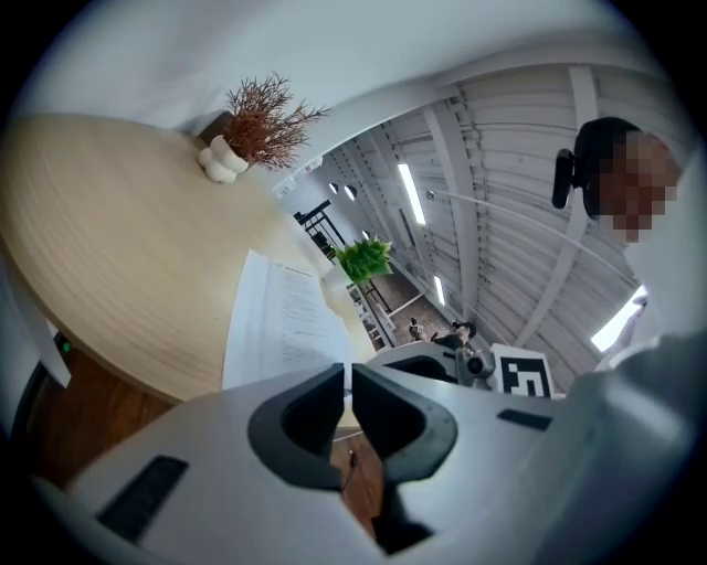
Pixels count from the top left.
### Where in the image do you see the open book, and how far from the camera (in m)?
column 282, row 326, 0.22 m

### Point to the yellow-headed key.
Yellow-headed key not visible

